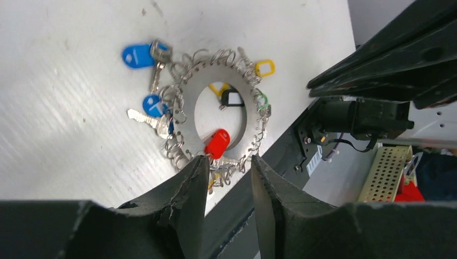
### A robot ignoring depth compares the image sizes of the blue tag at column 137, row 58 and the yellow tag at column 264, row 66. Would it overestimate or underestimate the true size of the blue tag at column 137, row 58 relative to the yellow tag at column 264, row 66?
overestimate

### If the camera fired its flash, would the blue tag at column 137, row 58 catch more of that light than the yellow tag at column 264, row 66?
yes

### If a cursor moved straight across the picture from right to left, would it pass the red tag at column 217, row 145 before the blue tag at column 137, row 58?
yes

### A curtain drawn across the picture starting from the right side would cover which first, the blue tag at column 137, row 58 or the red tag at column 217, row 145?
the red tag

